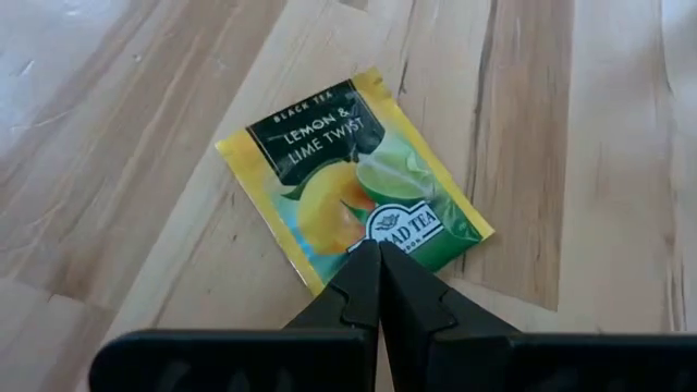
The sideways and vertical offset from the gripper's axis to the lone lemon-lime tea packet at x=354, y=179 is 9mm left and 23mm up.
The remaining forward travel before the fingers are even with the lone lemon-lime tea packet at x=354, y=179 is 12mm.
